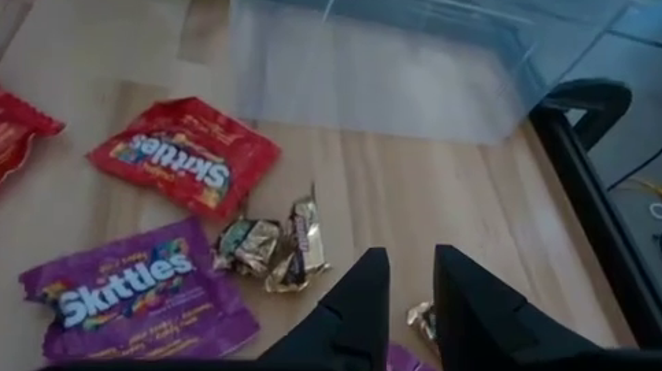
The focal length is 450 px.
Q1. how far between the red packet @ (187,152) and the bin @ (406,37)
Tell me briefly.
A1. Around 13.9 cm.

Q2. Tell me how far into the scene the red packet @ (187,152) sits, measured from the camera. Tell me briefly.
A2. The red packet @ (187,152) sits about 24.7 cm away.

Q3. What's the depth of the bin @ (406,37) in this frame? Tell me briefly.
A3. I'd estimate 25.5 cm.

Q4. The red packet @ (187,152) less wide than 6 cm? True or false?
A4. False

